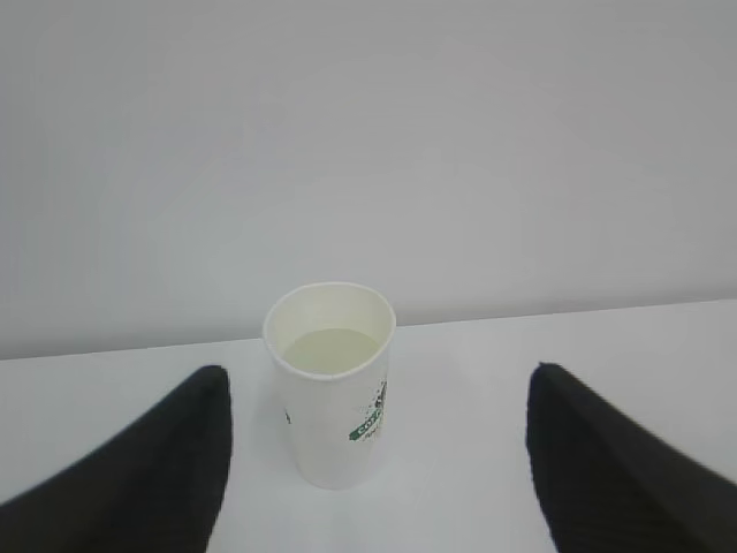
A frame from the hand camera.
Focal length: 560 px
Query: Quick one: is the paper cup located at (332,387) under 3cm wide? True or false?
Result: False.
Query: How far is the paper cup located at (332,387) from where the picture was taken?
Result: Close to 0.305m.
